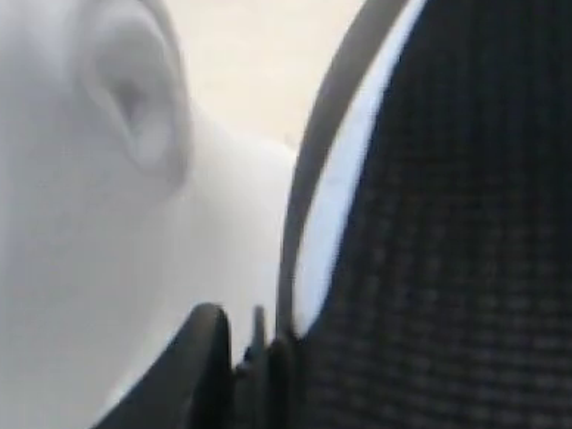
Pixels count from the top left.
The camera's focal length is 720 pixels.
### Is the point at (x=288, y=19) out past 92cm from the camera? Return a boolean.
false

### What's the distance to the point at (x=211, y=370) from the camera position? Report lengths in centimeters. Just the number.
9.7

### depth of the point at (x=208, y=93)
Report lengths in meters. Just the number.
0.496

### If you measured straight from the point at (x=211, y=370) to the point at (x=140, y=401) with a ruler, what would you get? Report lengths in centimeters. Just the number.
1.1

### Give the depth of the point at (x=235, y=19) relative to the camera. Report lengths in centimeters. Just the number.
51.5

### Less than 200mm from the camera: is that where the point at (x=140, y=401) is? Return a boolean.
true

